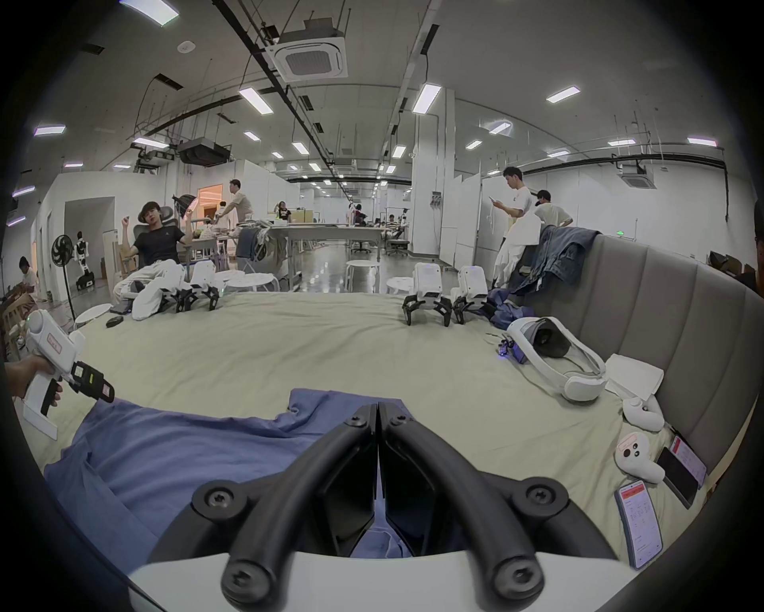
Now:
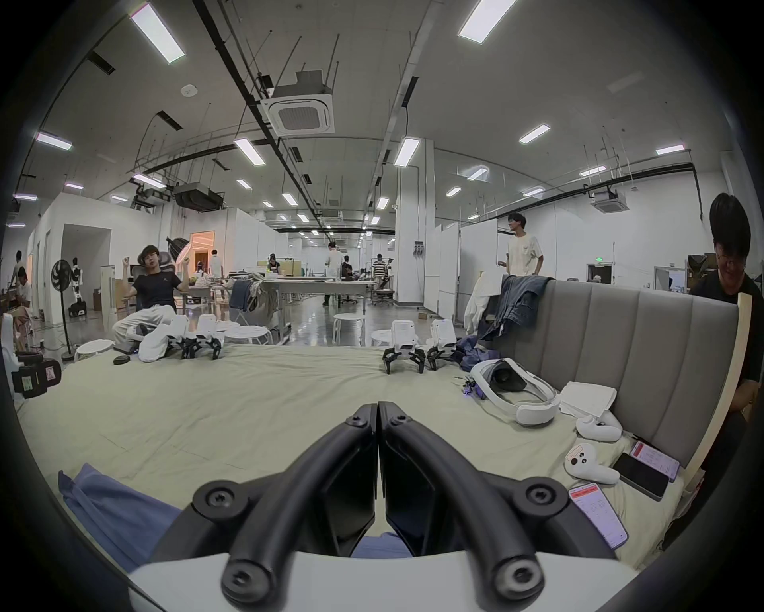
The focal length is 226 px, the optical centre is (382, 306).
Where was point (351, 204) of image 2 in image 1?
[366, 153]
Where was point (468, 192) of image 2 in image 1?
[489, 147]
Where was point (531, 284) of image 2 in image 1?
[577, 236]
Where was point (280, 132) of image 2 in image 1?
[289, 78]
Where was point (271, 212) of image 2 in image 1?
[281, 162]
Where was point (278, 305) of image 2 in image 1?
[287, 253]
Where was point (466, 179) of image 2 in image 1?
[488, 133]
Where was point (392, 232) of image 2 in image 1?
[408, 182]
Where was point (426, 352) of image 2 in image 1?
[453, 302]
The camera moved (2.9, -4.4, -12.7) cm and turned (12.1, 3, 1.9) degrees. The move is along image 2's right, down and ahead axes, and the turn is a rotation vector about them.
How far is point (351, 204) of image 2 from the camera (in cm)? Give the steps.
Match in image 1: (366, 153)
Lens distortion: too large to triangulate
Depth ≈ 745.9 cm
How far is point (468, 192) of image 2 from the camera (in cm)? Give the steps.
Match in image 1: (489, 147)
Lens distortion: too large to triangulate
Depth ≈ 700.6 cm
